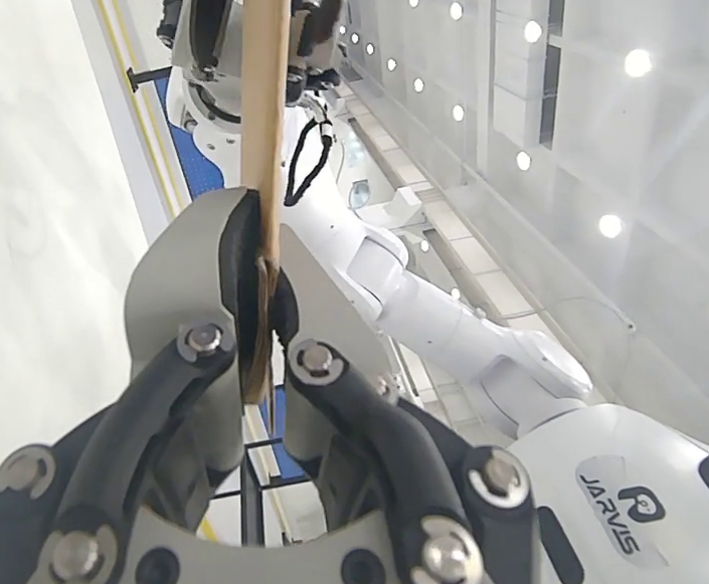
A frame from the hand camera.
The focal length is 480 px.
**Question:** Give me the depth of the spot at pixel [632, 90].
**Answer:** Around 3996 millimeters.

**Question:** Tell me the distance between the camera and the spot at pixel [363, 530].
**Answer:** Around 70 millimeters.

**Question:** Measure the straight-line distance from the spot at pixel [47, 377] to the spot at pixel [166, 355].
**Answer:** Around 360 millimeters.

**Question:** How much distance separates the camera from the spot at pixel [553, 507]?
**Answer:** Around 491 millimeters.

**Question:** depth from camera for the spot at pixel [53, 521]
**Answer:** Around 65 millimeters.

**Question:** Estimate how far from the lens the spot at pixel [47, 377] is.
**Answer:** Around 365 millimeters.

